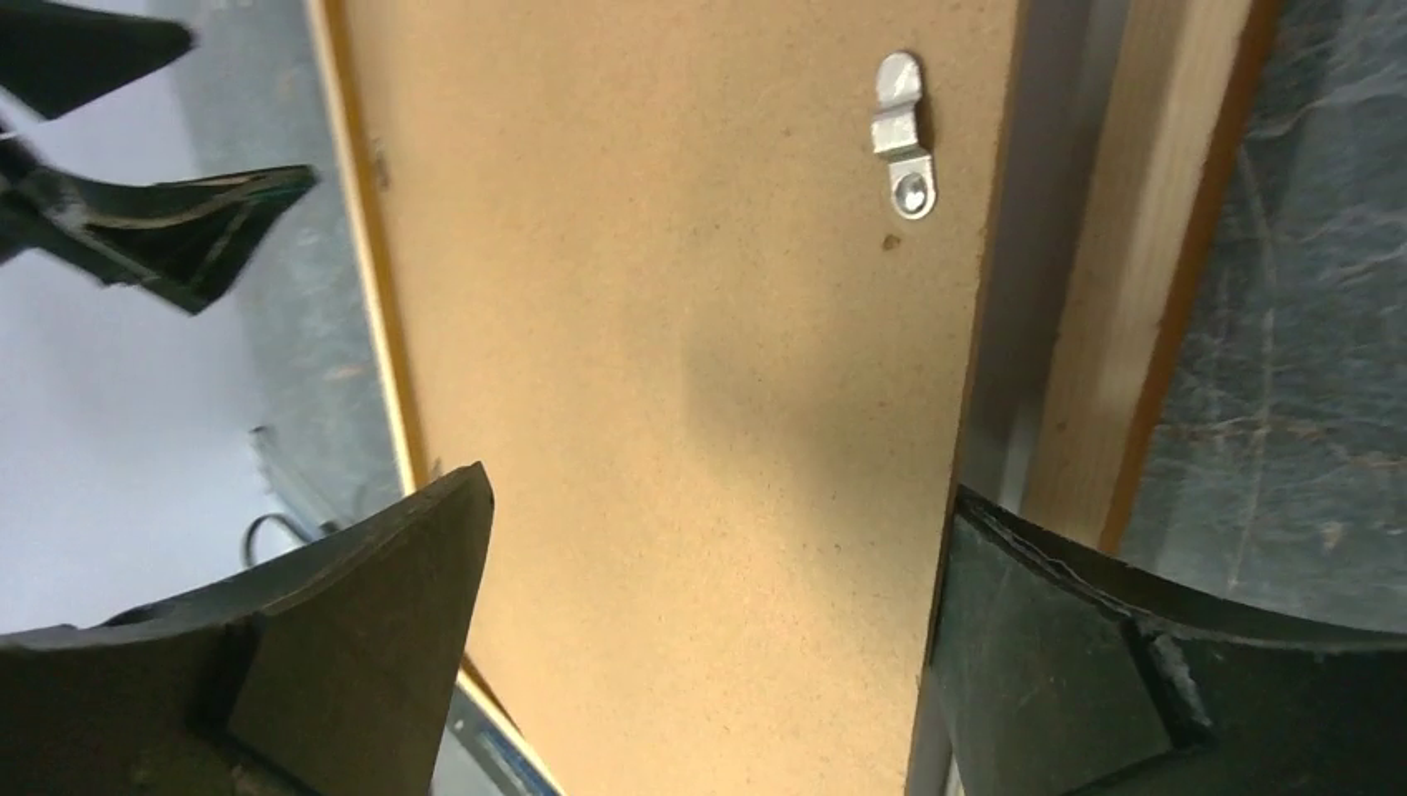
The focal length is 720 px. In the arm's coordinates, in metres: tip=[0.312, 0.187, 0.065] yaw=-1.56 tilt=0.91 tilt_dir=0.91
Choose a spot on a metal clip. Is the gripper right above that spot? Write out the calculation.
Metal clip: at (906, 156)
Going straight down, the gripper lands at: (757, 451)
Offset right in the picture ≈ 0.033 m
Offset up in the picture ≈ 0.065 m
Picture right, in the arm's axes = (cos(yaw), sin(yaw)) = (cos(-1.56), sin(-1.56)) = (0.011, -1.000)
Picture up, in the arm's axes = (-sin(yaw), cos(yaw)) = (1.000, 0.011)
Move = offset right × picture right + offset up × picture up = 0.033 × (0.011, -1.000) + 0.065 × (1.000, 0.011) = (0.065, -0.032) m
New position = tip + move = (0.312, 0.187) + (0.065, -0.032) = (0.377, 0.155) m
Length of the move = √(0.065² + (-0.032)²) = 0.072 m
Lined up (within 0.02 m)? 0.072 ≥ 0.02, so no
